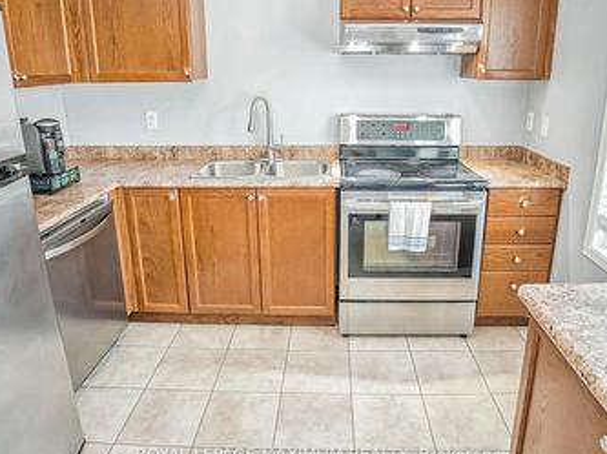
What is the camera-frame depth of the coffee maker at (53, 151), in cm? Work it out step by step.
Edges: (40, 118), (56, 192)
True span across the view ≈ 36.0 cm
Span in the image = √((56 - 40)² + (192 - 118)²) = 76 px
Focal length ≈ 440 px
Depth = focal length · true span / span in the image = 440 · 36.0 / 76 = 208.4 cm
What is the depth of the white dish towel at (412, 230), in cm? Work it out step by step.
Edges: (409, 201), (409, 252)
True span across the view ≈ 26.0 cm
Span in the image = 252 - 201 = 51 px
Depth = focal length · true span / span in the image = 440 · 26.0 / 51 = 224.3 cm
